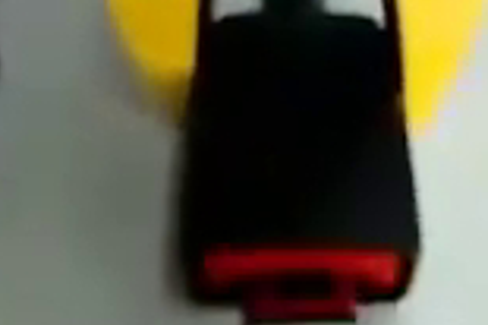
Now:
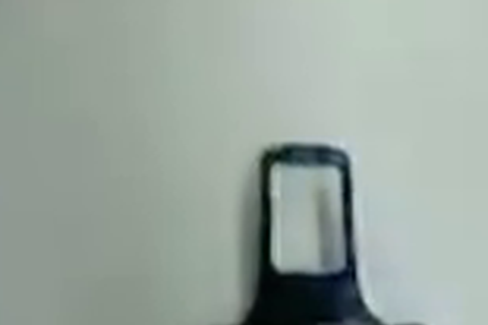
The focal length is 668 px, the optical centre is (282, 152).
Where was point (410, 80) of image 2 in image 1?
out of view
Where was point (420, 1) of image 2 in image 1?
out of view
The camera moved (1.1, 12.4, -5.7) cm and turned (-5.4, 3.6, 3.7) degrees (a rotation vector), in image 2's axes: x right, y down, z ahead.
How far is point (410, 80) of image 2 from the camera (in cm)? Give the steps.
Match in image 1: out of view, so can't triangulate
Estimated depth ≈ 17.9 cm
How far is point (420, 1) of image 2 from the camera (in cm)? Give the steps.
Match in image 1: out of view, so can't triangulate
Estimated depth ≈ 19.1 cm
